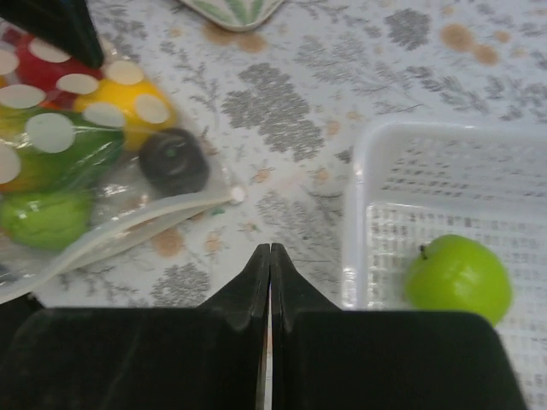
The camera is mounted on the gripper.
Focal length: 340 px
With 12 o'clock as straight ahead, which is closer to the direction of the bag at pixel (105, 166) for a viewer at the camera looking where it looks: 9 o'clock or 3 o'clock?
9 o'clock
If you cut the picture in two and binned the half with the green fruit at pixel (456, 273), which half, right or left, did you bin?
right
